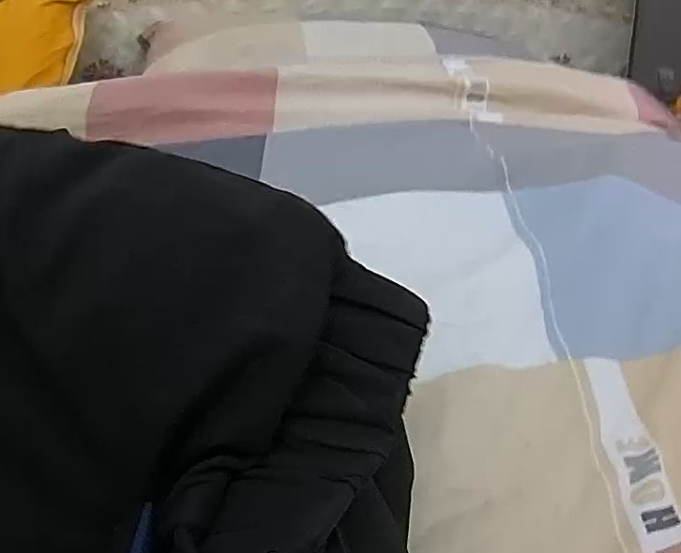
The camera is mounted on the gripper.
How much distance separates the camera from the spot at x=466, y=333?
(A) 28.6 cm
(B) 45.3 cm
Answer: A
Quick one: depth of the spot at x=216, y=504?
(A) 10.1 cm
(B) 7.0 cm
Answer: A
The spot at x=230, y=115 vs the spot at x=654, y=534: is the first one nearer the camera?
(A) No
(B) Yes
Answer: A
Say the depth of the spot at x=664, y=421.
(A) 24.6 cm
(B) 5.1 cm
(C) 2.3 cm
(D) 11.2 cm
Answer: A
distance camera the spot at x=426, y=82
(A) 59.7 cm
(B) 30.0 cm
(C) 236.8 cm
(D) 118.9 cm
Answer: A
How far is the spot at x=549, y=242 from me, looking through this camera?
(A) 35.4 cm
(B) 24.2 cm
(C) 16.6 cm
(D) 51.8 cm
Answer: A
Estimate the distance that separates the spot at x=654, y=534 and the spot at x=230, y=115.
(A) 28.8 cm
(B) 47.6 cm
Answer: B
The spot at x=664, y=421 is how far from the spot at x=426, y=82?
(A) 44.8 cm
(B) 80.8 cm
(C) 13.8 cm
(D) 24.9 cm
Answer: A
